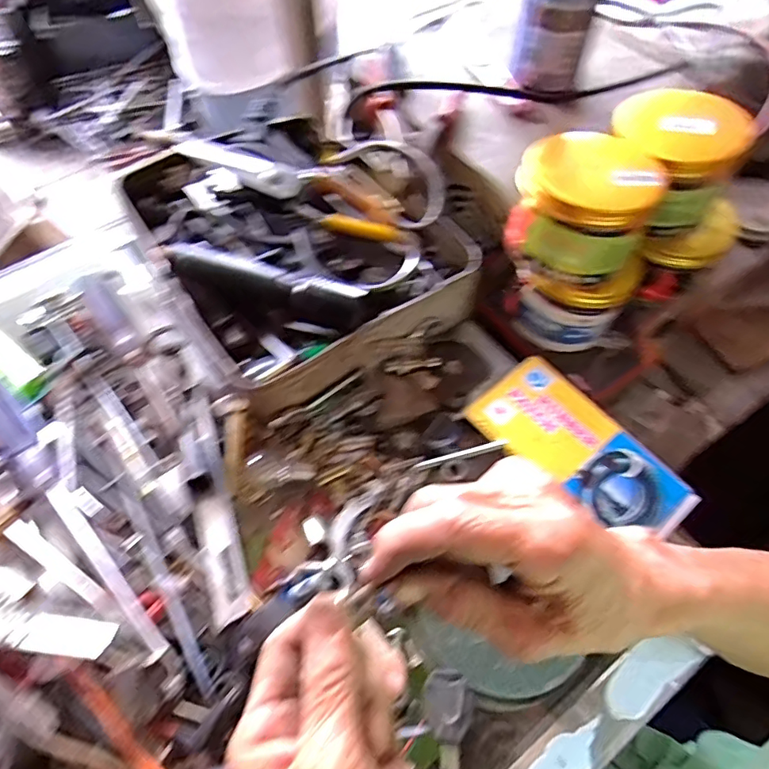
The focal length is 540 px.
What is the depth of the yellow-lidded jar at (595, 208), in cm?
35.5
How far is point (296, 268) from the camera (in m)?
0.38
